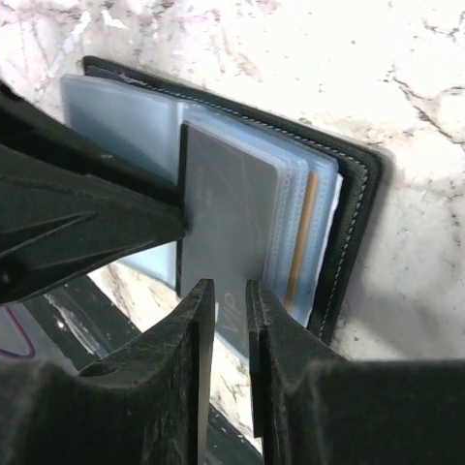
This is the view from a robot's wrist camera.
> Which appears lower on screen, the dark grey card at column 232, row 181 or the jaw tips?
The jaw tips.
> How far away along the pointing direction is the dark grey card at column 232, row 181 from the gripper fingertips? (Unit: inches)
1.2 inches.
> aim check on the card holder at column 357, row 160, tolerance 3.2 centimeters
No.
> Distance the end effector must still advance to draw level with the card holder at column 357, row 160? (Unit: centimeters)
1.7 centimeters.
